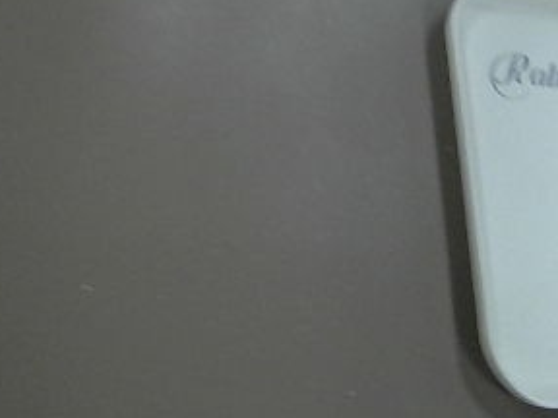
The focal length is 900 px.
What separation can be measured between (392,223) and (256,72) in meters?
0.093

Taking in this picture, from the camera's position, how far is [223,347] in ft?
1.204

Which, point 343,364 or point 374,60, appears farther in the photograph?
point 374,60

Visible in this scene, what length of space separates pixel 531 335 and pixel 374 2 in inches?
7.08

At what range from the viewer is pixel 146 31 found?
1.294 feet

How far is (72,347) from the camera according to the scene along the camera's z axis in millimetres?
345

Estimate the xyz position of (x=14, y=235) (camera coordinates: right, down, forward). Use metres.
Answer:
(-0.101, 0.010, 0.348)

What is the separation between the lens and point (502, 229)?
0.435 meters

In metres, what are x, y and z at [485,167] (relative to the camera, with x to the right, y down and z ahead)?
(0.102, -0.021, 0.442)

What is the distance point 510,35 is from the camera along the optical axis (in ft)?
1.551

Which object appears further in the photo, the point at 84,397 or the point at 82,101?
the point at 82,101

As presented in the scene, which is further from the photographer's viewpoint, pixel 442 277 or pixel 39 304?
pixel 442 277

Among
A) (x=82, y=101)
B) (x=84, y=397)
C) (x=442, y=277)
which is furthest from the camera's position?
(x=442, y=277)

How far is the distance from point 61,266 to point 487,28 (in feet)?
0.835

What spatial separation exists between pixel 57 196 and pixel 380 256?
0.144 m

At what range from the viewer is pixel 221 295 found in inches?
14.68

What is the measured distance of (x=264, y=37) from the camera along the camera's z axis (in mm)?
417

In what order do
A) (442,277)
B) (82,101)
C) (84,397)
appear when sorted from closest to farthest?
(84,397)
(82,101)
(442,277)

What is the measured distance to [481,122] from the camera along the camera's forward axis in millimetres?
449

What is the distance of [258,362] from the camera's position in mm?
371

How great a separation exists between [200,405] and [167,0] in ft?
0.582

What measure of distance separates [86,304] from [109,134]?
72mm

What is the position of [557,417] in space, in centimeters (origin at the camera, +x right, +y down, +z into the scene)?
(12.9, 9.7, 41.8)
